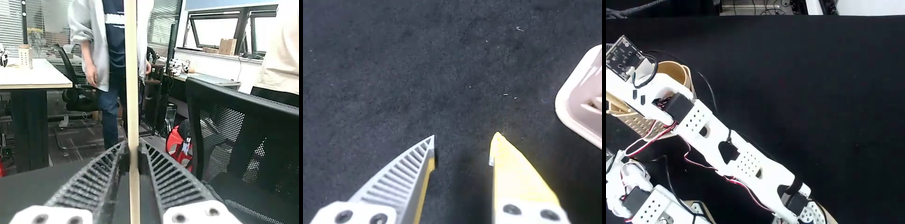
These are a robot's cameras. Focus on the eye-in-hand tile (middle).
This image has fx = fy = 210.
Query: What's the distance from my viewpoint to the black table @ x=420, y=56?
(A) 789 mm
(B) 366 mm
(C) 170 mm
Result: (C) 170 mm
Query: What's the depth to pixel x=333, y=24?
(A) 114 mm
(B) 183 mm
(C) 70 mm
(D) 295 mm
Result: (B) 183 mm
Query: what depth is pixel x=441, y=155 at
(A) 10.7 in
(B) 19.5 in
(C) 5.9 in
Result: (C) 5.9 in
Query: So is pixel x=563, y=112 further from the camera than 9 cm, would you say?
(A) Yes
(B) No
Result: (A) Yes
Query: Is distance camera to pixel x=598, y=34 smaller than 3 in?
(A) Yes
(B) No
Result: (B) No
